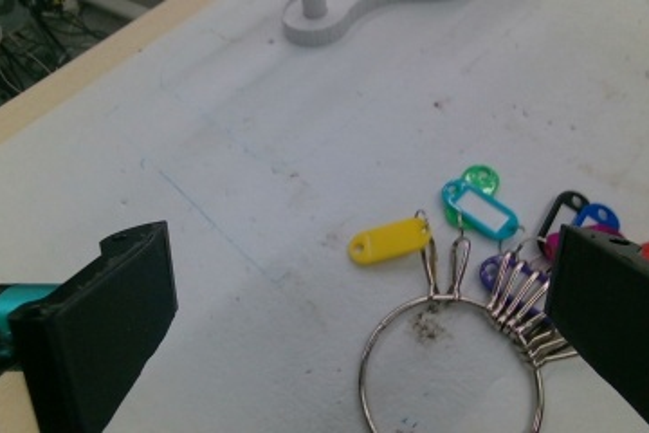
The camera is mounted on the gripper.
[request] What is the maximum extent of the yellow tag near x=390, y=240? No need to be exact.
[reply] 2 in
[request] Can you estimate how far the yellow tag near x=390, y=240 is from the blue tag near x=480, y=210? No need to be exact.
[reply] 2 in
[request] Planning a pinch grasp: is the yellow tag near x=390, y=240 narrower than the 0.3 in finger gap?
Options: Yes | No
[reply] No
[request] What's the range from the camera to the yellow tag near x=390, y=240?
Options: 28 in | 16 in | 5 in | 9 in
[reply] 9 in
